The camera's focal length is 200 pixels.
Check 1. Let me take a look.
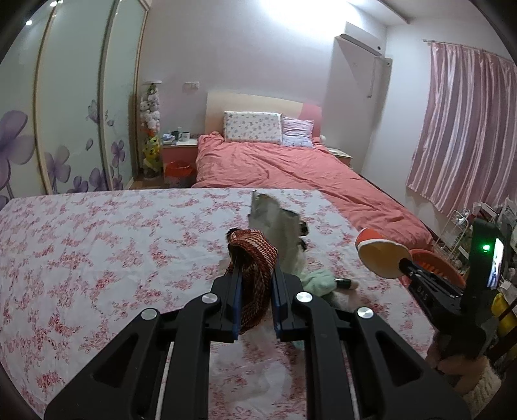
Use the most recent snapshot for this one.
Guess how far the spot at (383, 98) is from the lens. 2.38 meters.
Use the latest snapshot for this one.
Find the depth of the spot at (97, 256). 0.25 meters.
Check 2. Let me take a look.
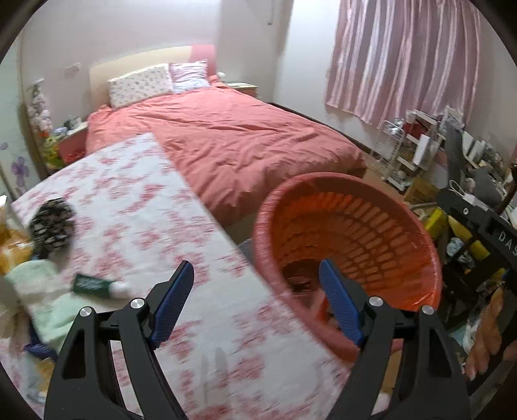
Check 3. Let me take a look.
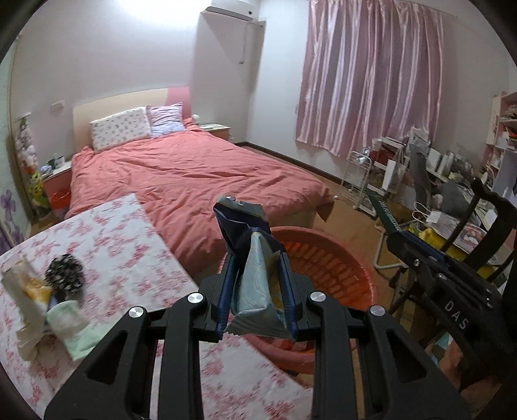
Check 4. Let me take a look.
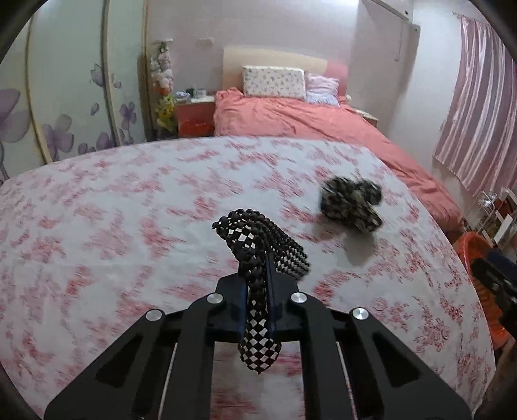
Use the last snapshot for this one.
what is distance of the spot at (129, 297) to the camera 0.13 meters.
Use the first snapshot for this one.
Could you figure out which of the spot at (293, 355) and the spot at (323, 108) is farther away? The spot at (323, 108).
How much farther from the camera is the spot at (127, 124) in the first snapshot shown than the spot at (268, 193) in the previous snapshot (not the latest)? 0.71 meters.
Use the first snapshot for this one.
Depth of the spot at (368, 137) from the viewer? 2.81 meters.
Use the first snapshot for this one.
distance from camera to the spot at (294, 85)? 2.17 meters.
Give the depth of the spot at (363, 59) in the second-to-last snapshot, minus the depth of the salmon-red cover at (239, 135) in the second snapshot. 0.55 meters.
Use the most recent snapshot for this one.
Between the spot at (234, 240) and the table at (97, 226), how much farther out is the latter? 0.07 meters.
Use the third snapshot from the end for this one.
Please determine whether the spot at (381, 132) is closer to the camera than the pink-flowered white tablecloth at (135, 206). Nope.
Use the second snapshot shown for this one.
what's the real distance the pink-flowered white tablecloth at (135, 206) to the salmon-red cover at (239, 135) 0.84 meters.
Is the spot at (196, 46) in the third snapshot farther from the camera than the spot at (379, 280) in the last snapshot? Yep.
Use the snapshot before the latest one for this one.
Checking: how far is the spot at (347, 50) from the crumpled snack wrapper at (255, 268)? 2.63 meters.
